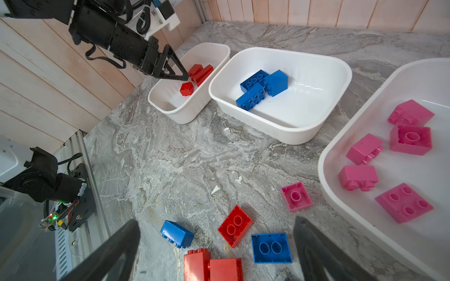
- how do i move the hand so it points straight at the blue brick near [271, 248], left/right and up/down
Give it in centimeters. A rough figure will do.
- 8 cm to the right, then 14 cm down.
- The nearby pink brick near [296, 197] closer than 30 cm to the fingertips? True or false?
- True.
- Advance the TCP 3.1 cm along its approach direction: would it remain short of the blue brick near [271, 248]? True or false?
- True.
- Exercise: find the lateral displacement from the fingertips to the red brick near [235, 226]. Give it in centimeters. A rough figure will do.
- 3 cm to the right.
